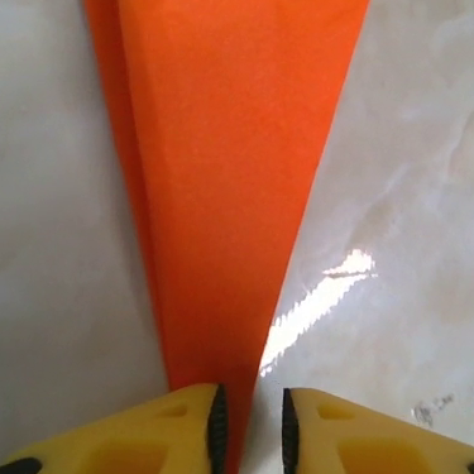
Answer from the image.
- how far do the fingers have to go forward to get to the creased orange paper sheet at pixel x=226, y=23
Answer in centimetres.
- 2.5cm
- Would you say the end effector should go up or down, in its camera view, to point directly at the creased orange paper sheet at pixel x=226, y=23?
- Up
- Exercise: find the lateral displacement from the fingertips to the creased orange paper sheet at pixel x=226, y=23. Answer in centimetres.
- Left 0.5cm
